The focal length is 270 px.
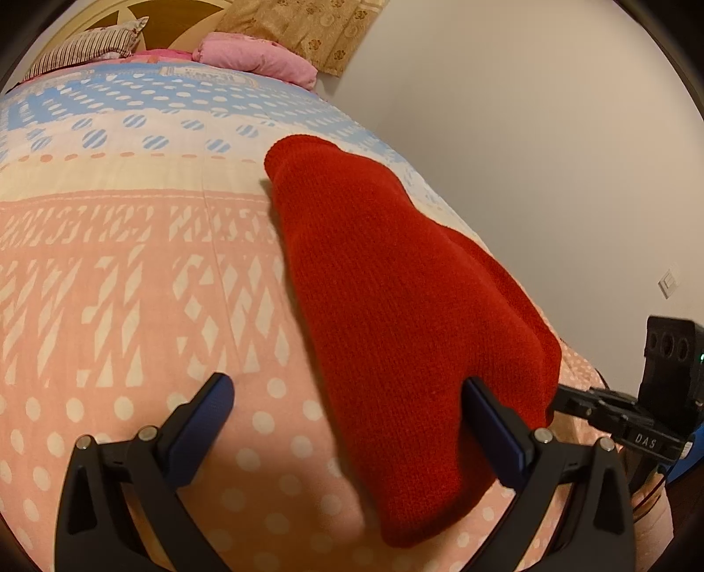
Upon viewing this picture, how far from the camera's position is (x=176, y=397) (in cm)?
8.8

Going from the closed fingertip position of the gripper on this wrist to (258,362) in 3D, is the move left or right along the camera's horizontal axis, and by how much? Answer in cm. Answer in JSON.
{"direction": "left", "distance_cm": 3.9}

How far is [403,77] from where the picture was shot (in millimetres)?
1401

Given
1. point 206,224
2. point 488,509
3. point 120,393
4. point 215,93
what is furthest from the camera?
point 215,93

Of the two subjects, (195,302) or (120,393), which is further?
(195,302)

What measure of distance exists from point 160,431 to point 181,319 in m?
0.06

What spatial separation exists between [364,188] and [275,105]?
0.49m

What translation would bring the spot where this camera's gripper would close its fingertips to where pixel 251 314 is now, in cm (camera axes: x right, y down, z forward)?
(-4.7, -2.8, 0.1)

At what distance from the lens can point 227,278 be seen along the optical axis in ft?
0.45

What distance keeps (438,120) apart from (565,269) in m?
1.15

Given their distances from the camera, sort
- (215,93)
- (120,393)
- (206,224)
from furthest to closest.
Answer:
(215,93), (206,224), (120,393)

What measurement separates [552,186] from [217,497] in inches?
59.27

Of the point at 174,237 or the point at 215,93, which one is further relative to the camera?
the point at 215,93

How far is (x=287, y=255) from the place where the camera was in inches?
6.80

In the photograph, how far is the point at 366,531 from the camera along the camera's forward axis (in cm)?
8.6

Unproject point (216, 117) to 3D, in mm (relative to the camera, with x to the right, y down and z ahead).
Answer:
(-162, -236, 256)

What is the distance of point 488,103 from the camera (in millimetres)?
1063

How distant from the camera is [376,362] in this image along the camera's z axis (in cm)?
10.6

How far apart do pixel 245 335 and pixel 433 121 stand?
180.9 cm

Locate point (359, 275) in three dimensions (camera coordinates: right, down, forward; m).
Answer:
(0.007, -0.012, 0.123)

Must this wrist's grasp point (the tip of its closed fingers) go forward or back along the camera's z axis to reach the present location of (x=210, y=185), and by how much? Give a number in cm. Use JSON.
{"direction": "forward", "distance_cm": 5.0}

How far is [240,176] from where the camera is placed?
208 millimetres

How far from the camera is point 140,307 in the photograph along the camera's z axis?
100 millimetres

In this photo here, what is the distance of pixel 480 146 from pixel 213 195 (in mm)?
1542

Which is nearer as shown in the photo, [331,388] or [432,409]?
[432,409]

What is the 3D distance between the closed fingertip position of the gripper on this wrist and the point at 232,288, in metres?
0.07

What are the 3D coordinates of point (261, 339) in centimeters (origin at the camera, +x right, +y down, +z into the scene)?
(-4.0, 1.8, 12.6)
